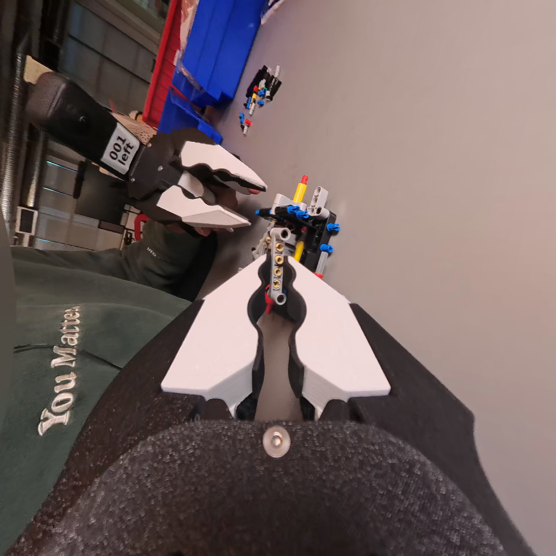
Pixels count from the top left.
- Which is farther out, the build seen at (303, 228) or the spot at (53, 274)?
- The spot at (53, 274).
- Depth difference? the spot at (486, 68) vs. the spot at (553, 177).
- 0.026 m.
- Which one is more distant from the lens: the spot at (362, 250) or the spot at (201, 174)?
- The spot at (201, 174).
